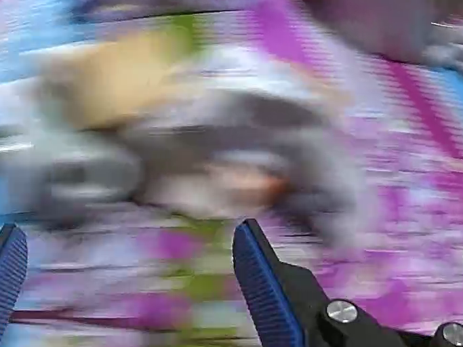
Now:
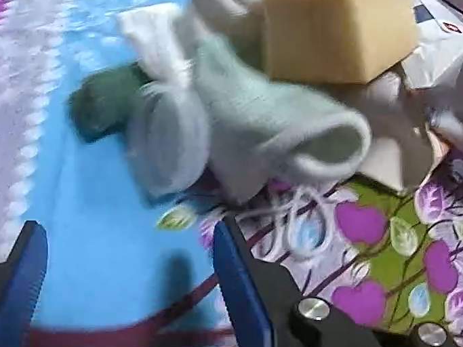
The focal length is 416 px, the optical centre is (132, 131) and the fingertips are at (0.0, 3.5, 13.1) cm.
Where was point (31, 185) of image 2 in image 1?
out of view
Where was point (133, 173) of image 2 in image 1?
[5, 200]
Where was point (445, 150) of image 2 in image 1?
[277, 181]
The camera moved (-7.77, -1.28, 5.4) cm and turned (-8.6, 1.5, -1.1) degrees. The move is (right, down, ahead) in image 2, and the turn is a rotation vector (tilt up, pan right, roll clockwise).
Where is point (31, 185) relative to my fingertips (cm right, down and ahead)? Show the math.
Same point in image 1: out of view, so can't triangulate
Depth ≈ 16.0 cm
Right of the camera = (x − centre x) × depth ÷ focal length = (31 − 132) × 16.0 ÷ 416 = -3.9 cm
Down from the camera = (y − centre y) × depth ÷ focal length = (185 − 131) × 16.0 ÷ 416 = 2.1 cm
Offset = (right, down, depth) − fingertips = (-3.9, 2.1, 16.0) − (0.0, 3.5, 13.1) = (-3.9, -1.4, 2.9) cm
Would the fingertips close on that exact spot? no
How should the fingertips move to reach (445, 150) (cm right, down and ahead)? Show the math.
Same point in image 1: (277, 181)
Lens distortion: too large to triangulate
Depth ≈ 14.5 cm
Right of the camera ≈ 13.8 cm
Down from the camera ≈ 0.9 cm
Offset = (right, down, depth) − fingertips = (13.8, 0.9, 14.5) − (0.0, 3.5, 13.1) = (13.8, -2.6, 1.4) cm
Would the fingertips close on that exact spot? no
